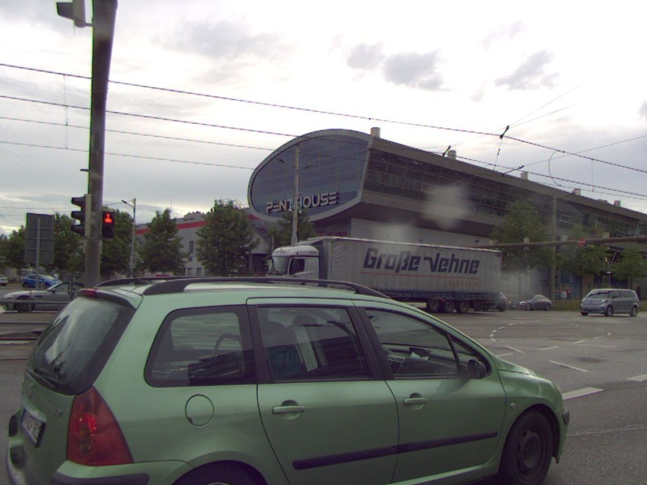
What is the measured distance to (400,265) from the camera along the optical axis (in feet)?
113

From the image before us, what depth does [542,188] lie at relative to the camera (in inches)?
3252

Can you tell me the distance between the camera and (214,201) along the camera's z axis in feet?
197

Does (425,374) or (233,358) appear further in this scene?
(425,374)

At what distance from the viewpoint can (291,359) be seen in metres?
3.33

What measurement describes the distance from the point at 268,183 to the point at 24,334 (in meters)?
68.9

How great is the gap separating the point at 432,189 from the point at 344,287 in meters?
37.6

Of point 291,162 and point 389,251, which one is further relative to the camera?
point 291,162

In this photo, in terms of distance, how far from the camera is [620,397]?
826 centimetres

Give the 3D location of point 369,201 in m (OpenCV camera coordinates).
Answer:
(4.73, -4.08, 61.14)

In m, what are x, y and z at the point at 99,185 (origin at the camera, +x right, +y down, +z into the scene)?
(-4.98, -1.23, 12.50)

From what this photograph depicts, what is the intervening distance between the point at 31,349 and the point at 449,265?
35572 mm

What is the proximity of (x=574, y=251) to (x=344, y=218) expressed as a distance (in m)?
26.4

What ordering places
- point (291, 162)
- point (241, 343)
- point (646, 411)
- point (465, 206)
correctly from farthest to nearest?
point (465, 206)
point (291, 162)
point (646, 411)
point (241, 343)

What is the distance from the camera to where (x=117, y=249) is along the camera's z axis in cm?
6534

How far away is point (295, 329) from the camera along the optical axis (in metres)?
3.27

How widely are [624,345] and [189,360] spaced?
15653 millimetres

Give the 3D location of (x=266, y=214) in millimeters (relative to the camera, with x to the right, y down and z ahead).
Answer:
(-7084, -3365, 70216)

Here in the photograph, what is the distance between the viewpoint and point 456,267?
121 feet

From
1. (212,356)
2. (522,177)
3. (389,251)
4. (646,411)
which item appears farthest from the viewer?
(522,177)

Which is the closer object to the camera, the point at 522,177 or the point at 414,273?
the point at 414,273

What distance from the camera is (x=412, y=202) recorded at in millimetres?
65164

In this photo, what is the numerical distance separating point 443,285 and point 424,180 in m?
31.3
